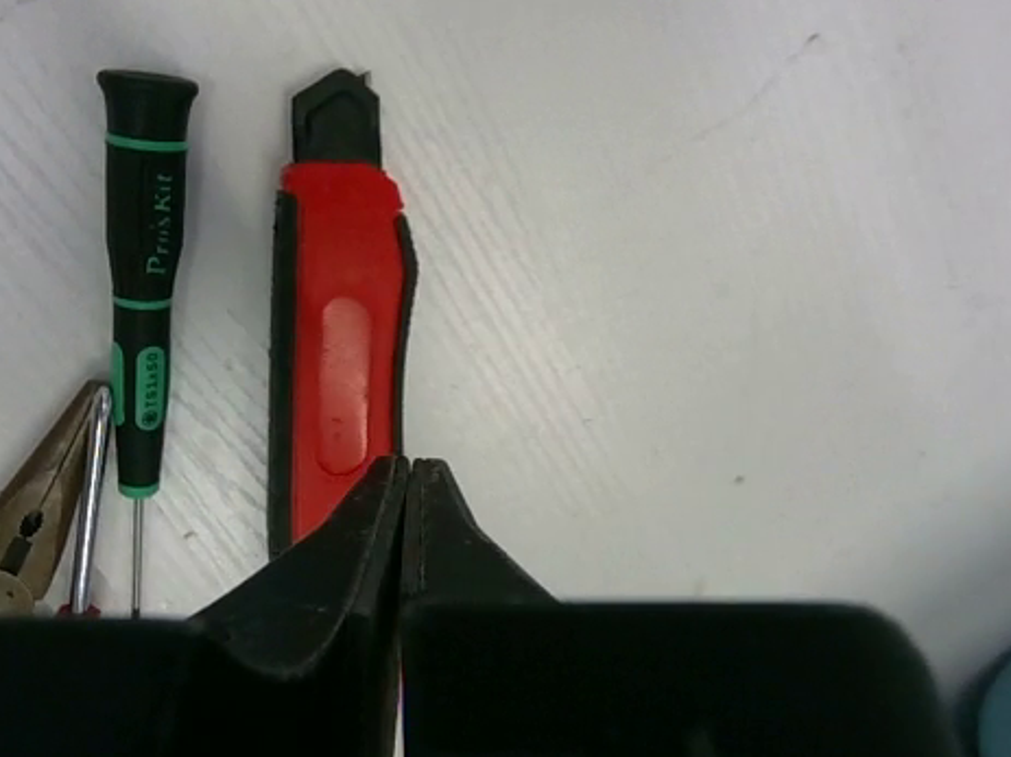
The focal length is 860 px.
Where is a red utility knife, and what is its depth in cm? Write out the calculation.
Pixel: (341, 247)
Endpoints: (274, 312), (409, 315)
Apparent size = sqrt((409 - 274)^2 + (315 - 312)^2) = 135 px
Real size: about 3.1 cm
Depth = focal length * real size / apparent size = 860 * 3.1 / 135 = 19.7 cm
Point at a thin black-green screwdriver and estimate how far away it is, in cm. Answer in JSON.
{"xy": [147, 105], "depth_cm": 17.2}
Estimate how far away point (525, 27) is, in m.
0.200
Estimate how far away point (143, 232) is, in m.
0.181
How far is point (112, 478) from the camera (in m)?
0.210
